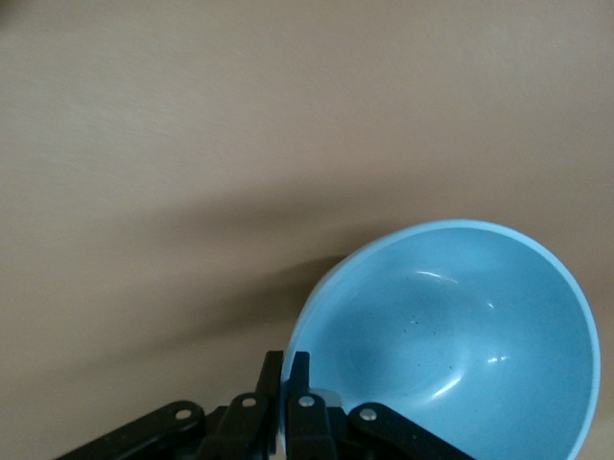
range to the bowl at (451, 346) (centimetres) = 18.9
est. distance the bowl at (451, 346) to pixel (275, 366) (centimetres) = 9.6
pixel (123, 378) depth estimate (centimetres) = 26.0
